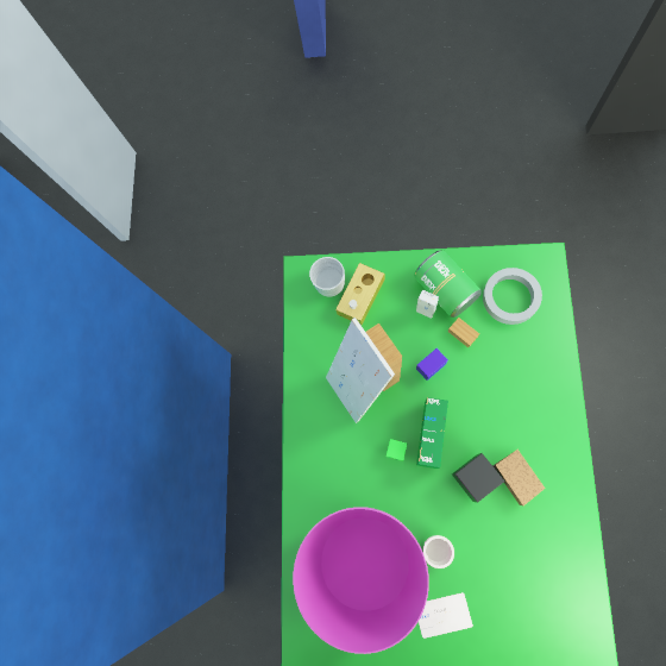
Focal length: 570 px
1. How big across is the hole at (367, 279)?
2.4 cm
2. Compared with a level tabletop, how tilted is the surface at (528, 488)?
30 degrees
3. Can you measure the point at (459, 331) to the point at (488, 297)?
8.3 cm
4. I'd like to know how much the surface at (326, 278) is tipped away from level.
1 degree
